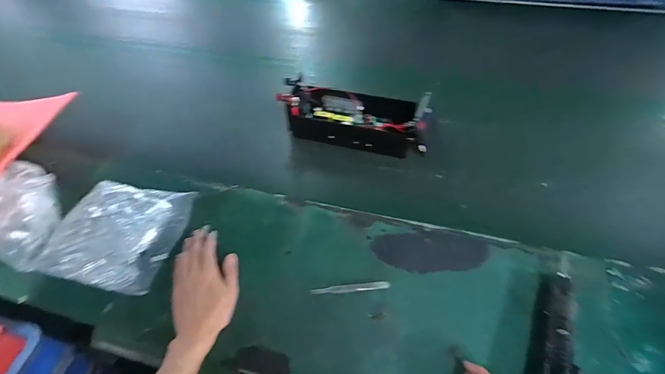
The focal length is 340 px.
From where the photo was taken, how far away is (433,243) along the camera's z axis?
1.810ft

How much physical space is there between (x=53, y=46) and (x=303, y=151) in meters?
2.007

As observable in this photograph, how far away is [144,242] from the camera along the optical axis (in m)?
0.569

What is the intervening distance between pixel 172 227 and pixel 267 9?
3.247 feet

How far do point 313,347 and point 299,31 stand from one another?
3.622ft

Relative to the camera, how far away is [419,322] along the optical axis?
48.7 centimetres

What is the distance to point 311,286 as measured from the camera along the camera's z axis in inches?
21.01

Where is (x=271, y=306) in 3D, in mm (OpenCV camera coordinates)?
(-95, 185, 524)

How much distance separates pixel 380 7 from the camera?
3.764ft

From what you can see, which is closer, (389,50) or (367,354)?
(367,354)

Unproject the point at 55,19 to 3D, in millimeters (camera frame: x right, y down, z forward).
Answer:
(-1432, -869, 1748)

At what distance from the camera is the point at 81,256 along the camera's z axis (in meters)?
0.554

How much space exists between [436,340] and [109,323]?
504 mm

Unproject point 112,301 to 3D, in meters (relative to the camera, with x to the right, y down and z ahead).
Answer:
(-0.356, 0.186, 0.546)

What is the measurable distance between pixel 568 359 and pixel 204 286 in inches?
19.17

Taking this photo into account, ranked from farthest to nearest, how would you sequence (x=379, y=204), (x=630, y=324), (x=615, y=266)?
(x=379, y=204) → (x=615, y=266) → (x=630, y=324)

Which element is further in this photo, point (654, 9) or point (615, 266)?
point (654, 9)

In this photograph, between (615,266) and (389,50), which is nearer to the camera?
(615,266)

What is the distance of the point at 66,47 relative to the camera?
6.101 ft

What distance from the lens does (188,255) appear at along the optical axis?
537mm

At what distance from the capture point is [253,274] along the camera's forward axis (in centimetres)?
55.1

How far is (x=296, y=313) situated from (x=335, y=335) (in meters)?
0.069

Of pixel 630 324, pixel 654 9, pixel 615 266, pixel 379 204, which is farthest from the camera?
pixel 654 9
